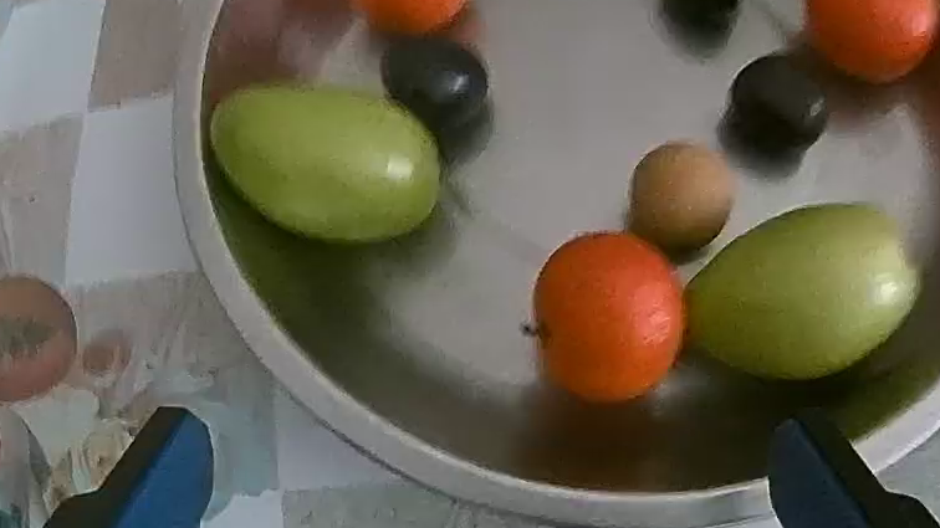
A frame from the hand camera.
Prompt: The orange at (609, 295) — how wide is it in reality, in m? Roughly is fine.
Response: 0.03 meters

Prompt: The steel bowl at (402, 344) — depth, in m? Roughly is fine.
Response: 0.18 meters

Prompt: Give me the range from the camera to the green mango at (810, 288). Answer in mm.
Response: 151 millimeters

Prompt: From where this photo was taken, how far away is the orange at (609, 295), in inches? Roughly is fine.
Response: 6 inches

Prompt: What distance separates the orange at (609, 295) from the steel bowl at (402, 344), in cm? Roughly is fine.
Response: 6 centimeters

